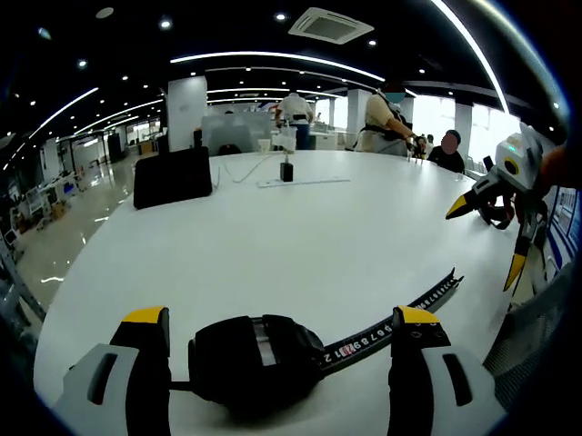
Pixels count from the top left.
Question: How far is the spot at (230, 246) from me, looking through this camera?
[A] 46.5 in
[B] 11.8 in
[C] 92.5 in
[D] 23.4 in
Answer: B

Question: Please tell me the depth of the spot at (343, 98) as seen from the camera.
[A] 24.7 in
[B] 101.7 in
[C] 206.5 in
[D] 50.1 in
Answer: C

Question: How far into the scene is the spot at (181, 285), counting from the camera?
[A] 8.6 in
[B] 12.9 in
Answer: A

